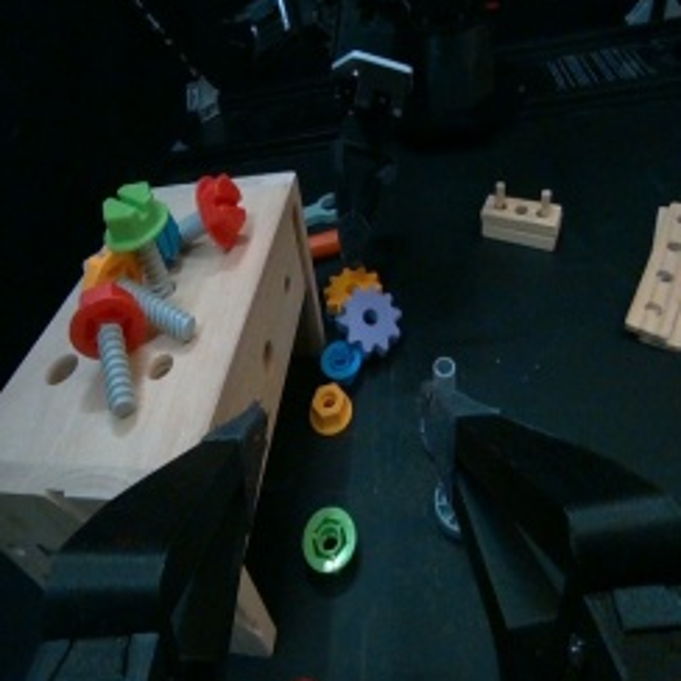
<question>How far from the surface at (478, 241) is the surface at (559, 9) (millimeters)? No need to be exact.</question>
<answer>462 millimetres</answer>
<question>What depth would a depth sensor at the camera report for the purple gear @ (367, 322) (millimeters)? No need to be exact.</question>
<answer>397 millimetres</answer>
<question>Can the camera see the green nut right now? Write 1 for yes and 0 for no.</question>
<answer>1</answer>
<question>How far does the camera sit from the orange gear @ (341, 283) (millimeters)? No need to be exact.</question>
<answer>417 millimetres</answer>
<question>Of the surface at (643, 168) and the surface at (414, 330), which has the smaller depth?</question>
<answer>The surface at (414, 330)</answer>
